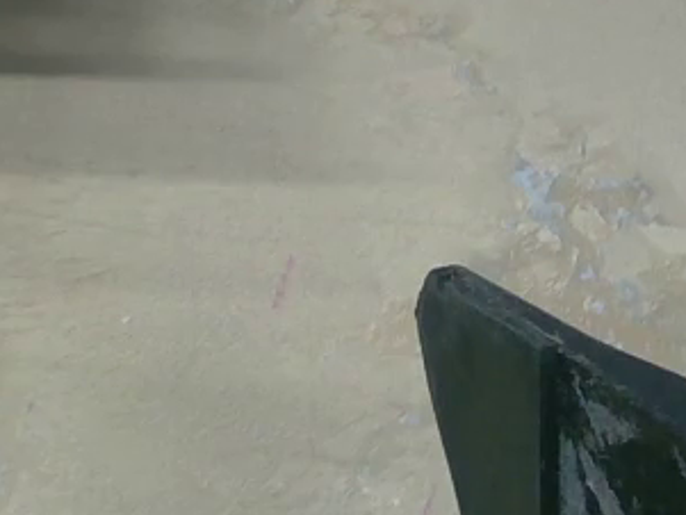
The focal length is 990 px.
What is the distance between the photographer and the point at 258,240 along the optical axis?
0.279 metres

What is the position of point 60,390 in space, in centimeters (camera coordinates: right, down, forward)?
(-7.1, 3.4, 24.2)

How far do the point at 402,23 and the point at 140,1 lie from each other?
88mm

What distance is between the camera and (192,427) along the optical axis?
245 mm

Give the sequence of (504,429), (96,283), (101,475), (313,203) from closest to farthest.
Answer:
(504,429) < (101,475) < (96,283) < (313,203)

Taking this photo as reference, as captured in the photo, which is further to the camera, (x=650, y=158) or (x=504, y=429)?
(x=650, y=158)

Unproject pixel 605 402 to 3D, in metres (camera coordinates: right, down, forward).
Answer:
(0.024, 0.013, 0.100)

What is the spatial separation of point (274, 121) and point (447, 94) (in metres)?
0.058

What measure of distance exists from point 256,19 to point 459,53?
0.222 feet

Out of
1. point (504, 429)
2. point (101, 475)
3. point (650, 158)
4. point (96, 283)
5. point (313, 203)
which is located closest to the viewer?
point (504, 429)

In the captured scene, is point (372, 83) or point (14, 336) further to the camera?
point (372, 83)

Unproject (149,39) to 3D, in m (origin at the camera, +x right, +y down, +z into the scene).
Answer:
(-0.063, -0.071, 0.313)

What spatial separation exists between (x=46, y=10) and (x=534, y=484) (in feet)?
0.828

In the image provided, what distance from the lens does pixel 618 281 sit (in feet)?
0.971

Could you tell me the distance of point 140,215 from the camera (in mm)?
276

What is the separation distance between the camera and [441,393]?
149 millimetres

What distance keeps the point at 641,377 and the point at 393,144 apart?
206 millimetres

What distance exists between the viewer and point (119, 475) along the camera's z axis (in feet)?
0.769

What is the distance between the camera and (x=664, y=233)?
12.18 inches

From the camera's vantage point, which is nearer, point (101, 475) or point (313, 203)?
point (101, 475)

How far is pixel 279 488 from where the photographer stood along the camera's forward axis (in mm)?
242

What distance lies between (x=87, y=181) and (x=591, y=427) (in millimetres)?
204

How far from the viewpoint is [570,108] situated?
0.331 metres
